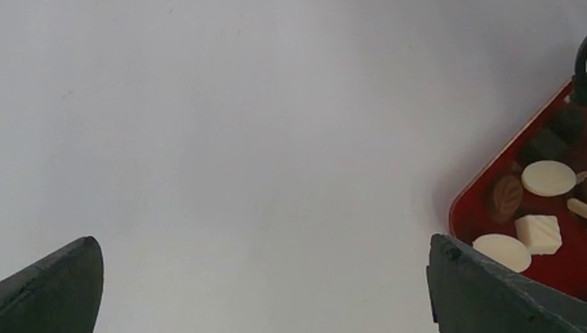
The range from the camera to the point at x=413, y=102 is 18 inches.
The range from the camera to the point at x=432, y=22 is 19 inches.
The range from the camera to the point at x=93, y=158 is 16 inches.
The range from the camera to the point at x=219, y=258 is 15 inches.
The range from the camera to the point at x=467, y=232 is 16 inches.
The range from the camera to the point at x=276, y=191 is 16 inches.
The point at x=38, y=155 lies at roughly 16 inches from the camera.
